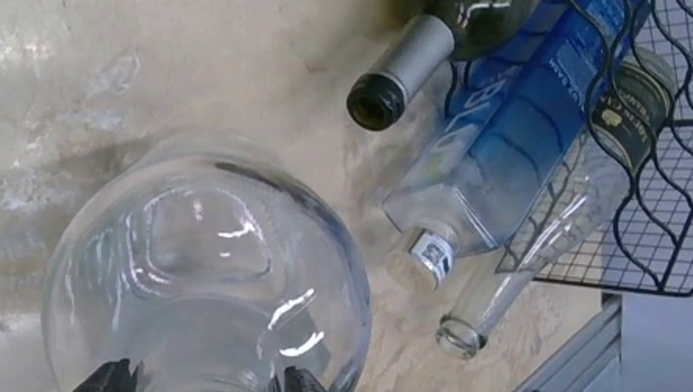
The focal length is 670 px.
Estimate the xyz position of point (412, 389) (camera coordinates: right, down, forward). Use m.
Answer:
(0.048, 0.143, 0.497)

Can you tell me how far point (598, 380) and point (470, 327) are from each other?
15.49 inches

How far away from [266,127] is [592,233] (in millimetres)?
294

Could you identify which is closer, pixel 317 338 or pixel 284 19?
pixel 317 338

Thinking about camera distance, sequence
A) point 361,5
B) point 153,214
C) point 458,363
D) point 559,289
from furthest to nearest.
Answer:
1. point 559,289
2. point 458,363
3. point 361,5
4. point 153,214

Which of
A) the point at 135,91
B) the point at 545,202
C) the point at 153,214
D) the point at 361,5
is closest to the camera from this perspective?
the point at 153,214

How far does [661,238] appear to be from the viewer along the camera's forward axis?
0.521 metres

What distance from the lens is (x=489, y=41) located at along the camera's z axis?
0.411m

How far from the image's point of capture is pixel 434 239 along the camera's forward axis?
1.282ft

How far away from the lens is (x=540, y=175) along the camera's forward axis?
0.442 metres

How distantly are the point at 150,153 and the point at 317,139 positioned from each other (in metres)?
0.117

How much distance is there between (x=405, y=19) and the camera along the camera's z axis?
459 millimetres

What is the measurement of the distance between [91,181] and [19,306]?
0.063 m

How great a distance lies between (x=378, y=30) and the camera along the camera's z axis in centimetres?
43.9

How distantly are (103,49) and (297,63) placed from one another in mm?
123

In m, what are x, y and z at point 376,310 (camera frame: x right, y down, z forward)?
(0.019, 0.077, 0.455)

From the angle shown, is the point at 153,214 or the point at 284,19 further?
the point at 284,19

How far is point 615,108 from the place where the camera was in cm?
53.5

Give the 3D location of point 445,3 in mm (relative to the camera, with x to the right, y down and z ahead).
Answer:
(51, -102, 385)

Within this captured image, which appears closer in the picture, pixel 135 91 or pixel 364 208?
pixel 135 91

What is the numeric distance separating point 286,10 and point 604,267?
1.010 ft

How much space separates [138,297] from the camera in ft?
0.476

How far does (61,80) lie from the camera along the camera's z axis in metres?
0.276
